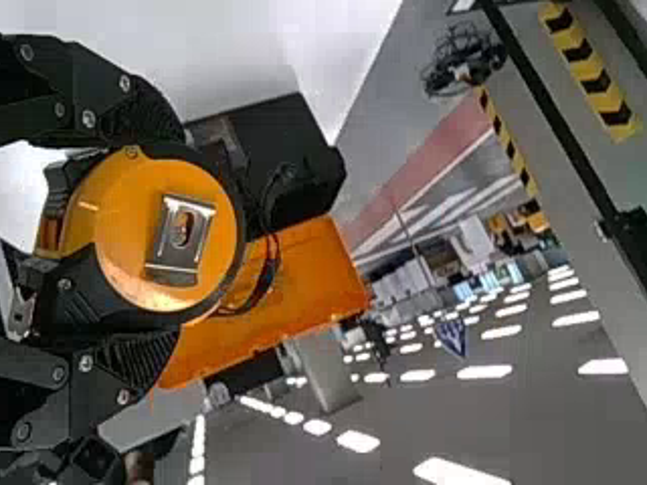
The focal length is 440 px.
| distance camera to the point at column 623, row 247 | 1.47 m |
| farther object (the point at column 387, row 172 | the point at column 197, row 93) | the point at column 387, row 172 |
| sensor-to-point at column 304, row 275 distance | 0.77 m |
